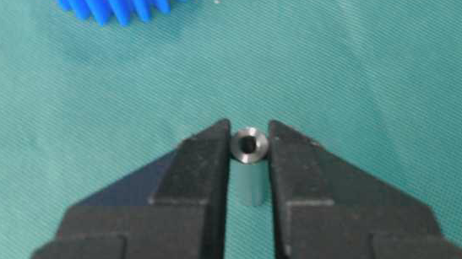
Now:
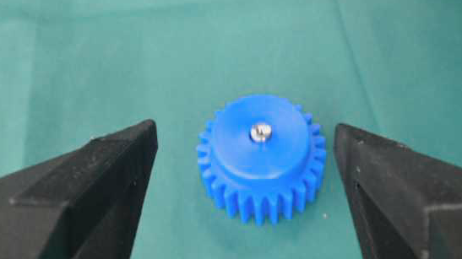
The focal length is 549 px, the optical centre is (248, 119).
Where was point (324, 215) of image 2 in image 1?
[216, 2]
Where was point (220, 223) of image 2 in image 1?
[68, 28]
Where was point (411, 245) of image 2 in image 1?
on the gripper
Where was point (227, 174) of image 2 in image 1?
out of view
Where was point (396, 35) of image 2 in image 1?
out of view
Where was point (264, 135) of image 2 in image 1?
out of view
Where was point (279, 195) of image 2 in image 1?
out of view
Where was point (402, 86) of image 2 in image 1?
out of view
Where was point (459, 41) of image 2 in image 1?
out of view
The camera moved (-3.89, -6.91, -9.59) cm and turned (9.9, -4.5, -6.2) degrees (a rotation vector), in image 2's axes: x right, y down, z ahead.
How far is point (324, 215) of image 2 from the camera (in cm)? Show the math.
Match in image 1: (216, 2)
Lens distortion: small
With the camera's turn undone = (216, 2) rotated by (-9.9, 4.5, 6.2) degrees = (267, 98)
Disparity in y = 98 - 215 = -117 px
Pixels from centre = 98 - 119 = -21 px
Depth = (focal length * move down - pixels from centre * move ahead) / disparity = (549 * (-6.91) - (-21) * (-9.59)) / (-117) = (-3793.59 - 201.39) / (-117) = -3994.98 / (-117) = 34.1 cm
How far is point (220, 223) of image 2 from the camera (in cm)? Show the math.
Match in image 1: (68, 28)
Lens distortion: small
With the camera's turn undone = (68, 28) rotated by (-9.9, 4.5, 6.2) degrees = (122, 109)
Disparity in y = 109 - 223 = -114 px
Pixels from centre = 109 - 119 = -10 px
Depth = (focal length * move down - pixels from centre * move ahead) / disparity = (549 * (-6.91) - (-10) * (-9.59)) / (-114) = (-3793.59 - 95.9) / (-114) = -3889.49 / (-114) = 34.1 cm
